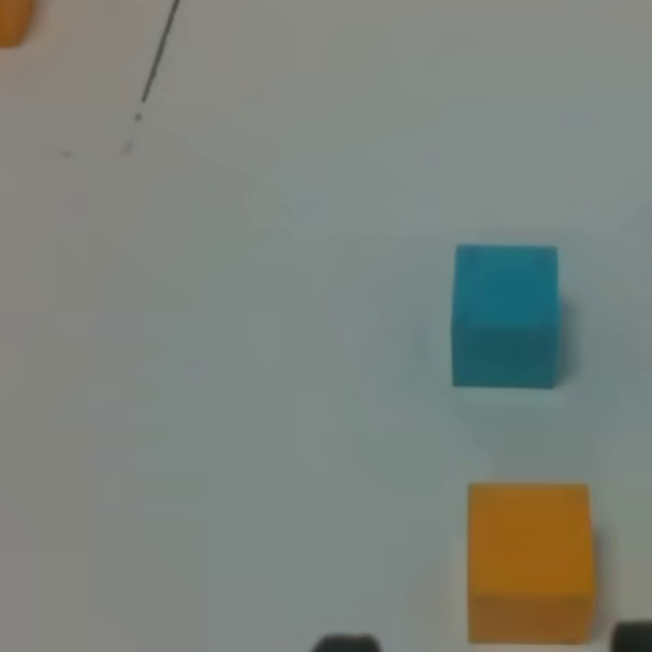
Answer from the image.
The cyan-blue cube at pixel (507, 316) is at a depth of 408 mm.
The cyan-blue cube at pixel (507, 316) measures 39 mm across.
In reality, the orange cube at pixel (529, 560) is 40 mm wide.
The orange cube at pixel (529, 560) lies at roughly 351 mm from the camera.
